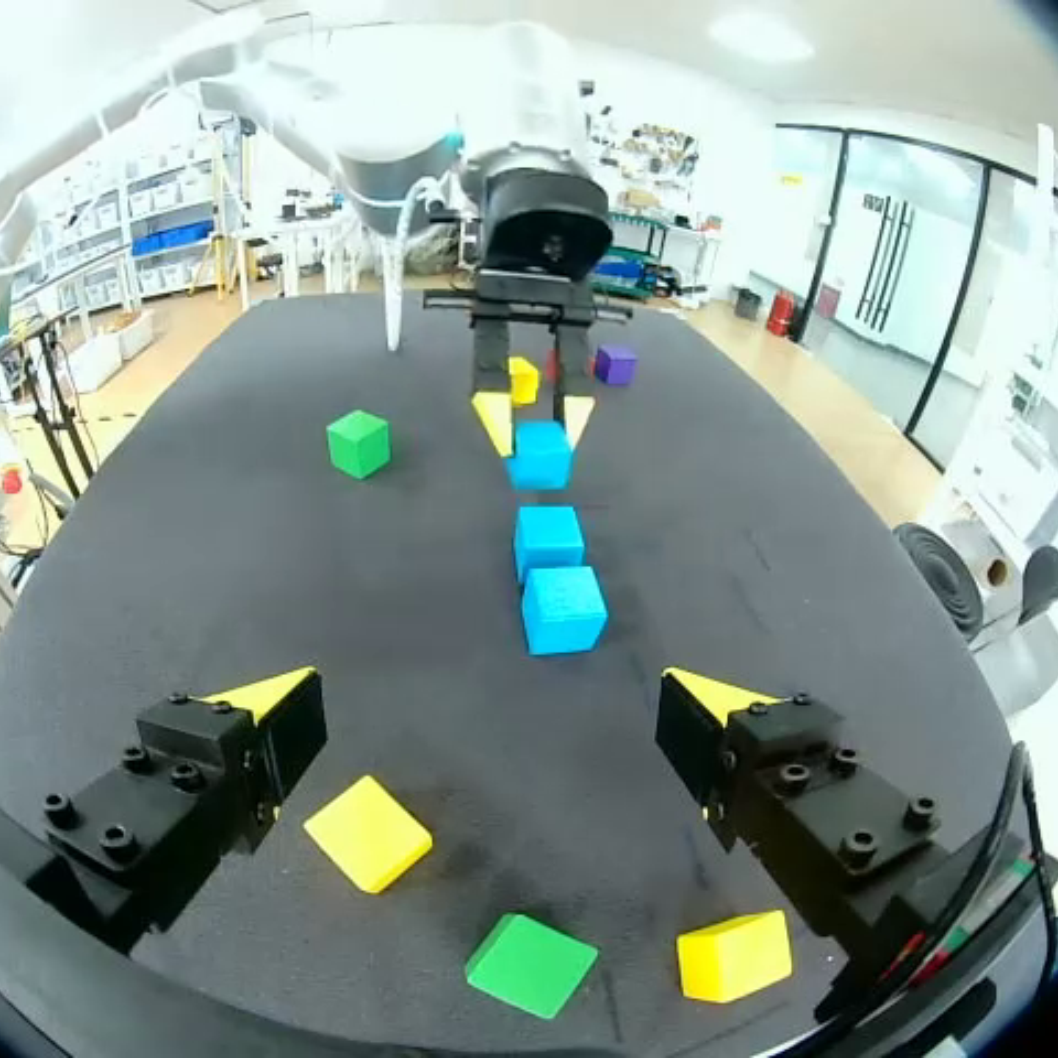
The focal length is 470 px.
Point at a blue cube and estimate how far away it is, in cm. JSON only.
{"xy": [565, 611], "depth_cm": 19.4}
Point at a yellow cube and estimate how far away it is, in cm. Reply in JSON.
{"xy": [369, 836], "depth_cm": 11.5}
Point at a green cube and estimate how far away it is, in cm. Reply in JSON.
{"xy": [358, 439], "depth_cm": 27.6}
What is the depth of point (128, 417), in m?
1.722
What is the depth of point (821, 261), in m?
3.167
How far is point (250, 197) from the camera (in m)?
3.051
